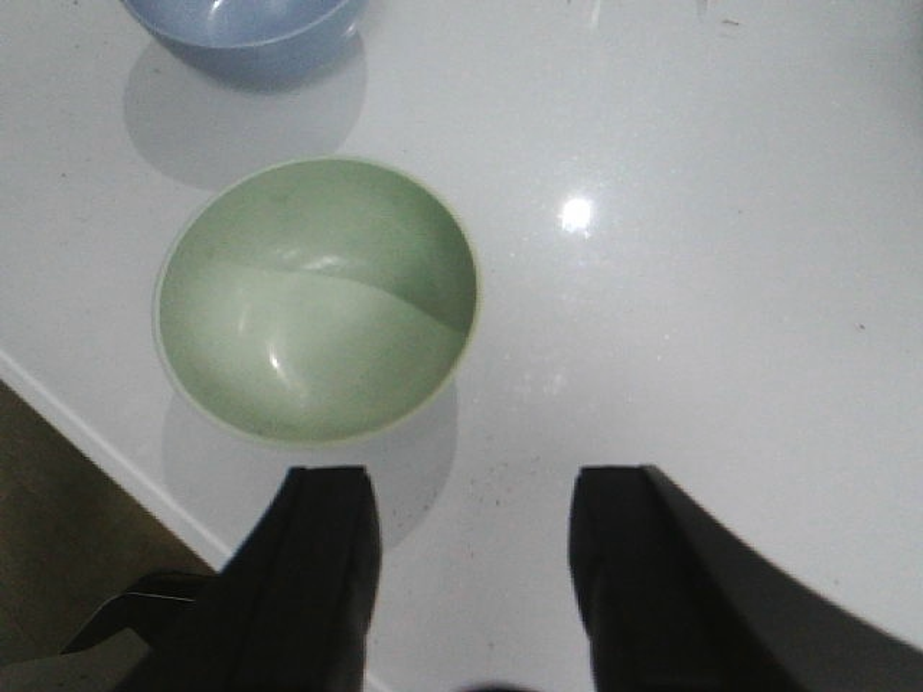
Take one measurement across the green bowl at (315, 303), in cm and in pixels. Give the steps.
Real size ≈ 13.0 cm
Edges: (156, 310), (476, 292)
Size in the image = √((476 − 156)² + (310 − 292)²) = 321 px
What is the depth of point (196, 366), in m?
0.30
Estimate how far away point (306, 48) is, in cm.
35.4
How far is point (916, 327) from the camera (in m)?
0.34
